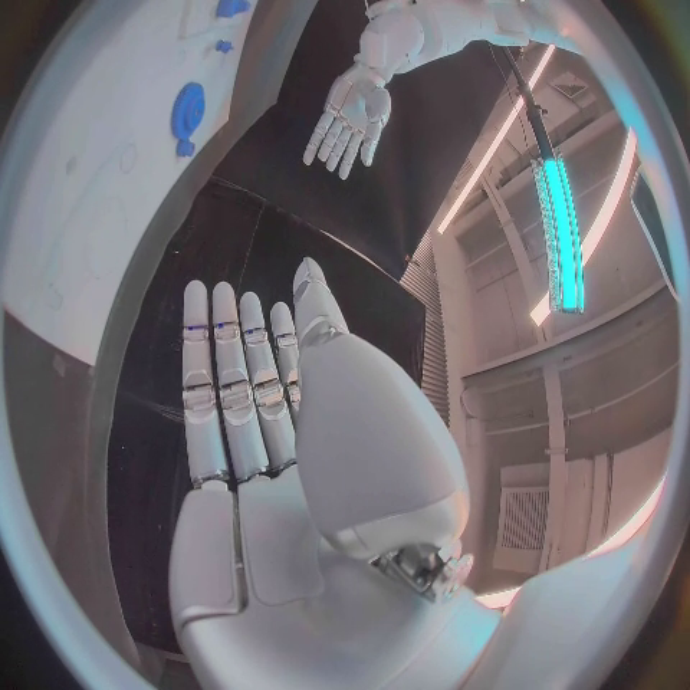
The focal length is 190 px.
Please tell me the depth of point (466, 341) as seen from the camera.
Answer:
173.2 centimetres.
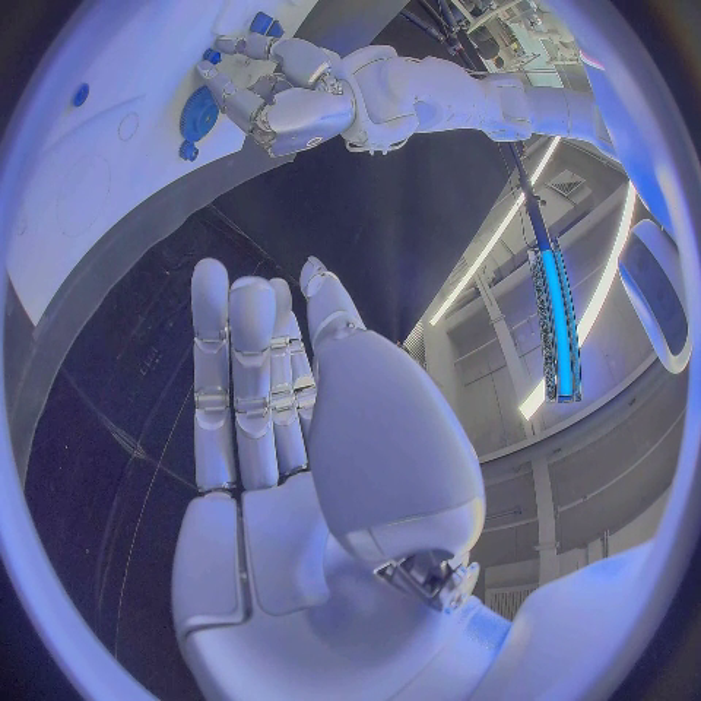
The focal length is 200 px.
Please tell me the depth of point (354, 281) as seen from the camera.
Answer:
102.9 centimetres.
